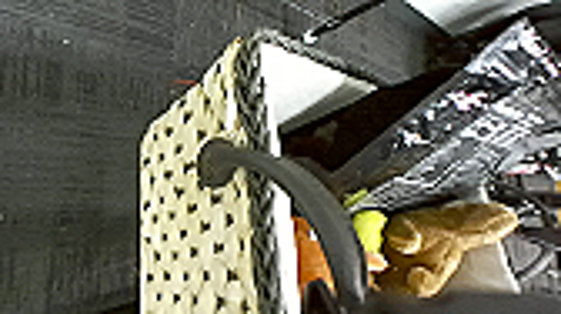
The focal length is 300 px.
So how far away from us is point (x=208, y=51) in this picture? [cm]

Around 58 cm.

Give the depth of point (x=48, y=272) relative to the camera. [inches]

Around 16 in.

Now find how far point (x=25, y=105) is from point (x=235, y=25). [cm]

Around 41 cm.

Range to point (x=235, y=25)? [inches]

Around 25 in.

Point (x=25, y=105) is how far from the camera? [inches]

Around 15 in.

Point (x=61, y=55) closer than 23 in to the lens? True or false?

True.

